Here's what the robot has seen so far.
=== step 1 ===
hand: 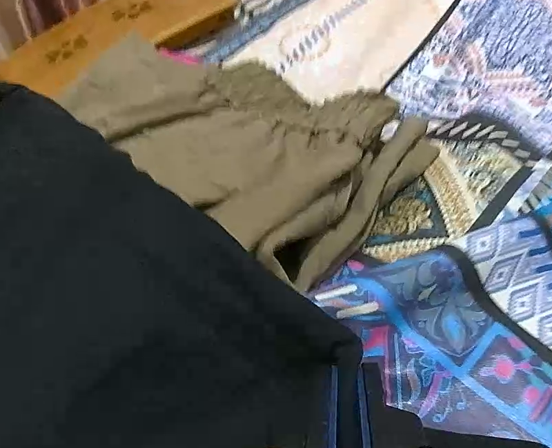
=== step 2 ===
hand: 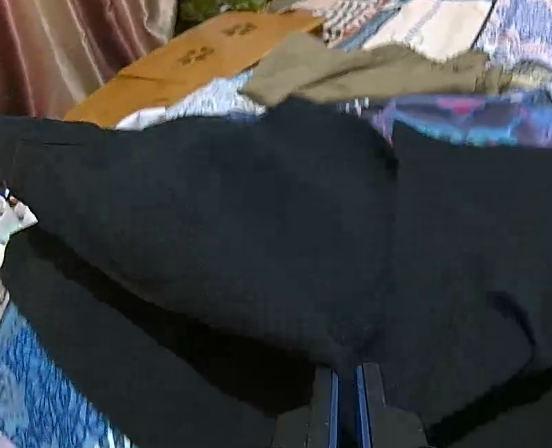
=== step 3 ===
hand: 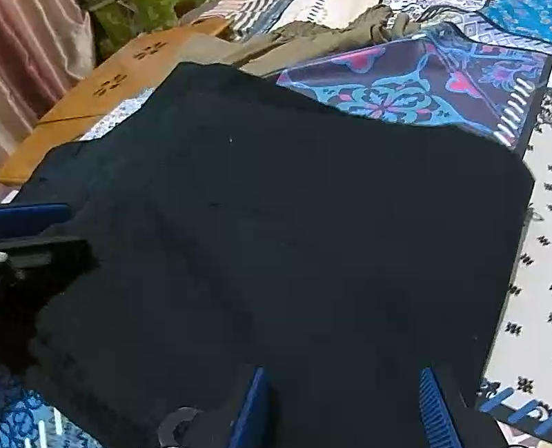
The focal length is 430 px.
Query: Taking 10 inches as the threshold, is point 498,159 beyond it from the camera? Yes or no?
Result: no
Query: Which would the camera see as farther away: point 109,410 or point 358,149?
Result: point 358,149
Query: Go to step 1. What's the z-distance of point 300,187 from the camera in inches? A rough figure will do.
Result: 8 inches
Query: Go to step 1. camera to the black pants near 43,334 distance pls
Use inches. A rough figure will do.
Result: 5 inches
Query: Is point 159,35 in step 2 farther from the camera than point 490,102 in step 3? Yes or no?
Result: yes
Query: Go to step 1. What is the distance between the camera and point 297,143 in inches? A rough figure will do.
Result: 10 inches
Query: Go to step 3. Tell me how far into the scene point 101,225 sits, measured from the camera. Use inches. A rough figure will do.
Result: 8 inches
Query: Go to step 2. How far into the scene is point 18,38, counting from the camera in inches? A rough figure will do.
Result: 51 inches
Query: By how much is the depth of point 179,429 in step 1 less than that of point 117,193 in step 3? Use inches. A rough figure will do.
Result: 5 inches
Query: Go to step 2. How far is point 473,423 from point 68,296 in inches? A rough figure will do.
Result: 8 inches
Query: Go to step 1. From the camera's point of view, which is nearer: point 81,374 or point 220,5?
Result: point 81,374
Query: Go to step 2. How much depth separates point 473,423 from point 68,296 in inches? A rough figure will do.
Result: 3 inches
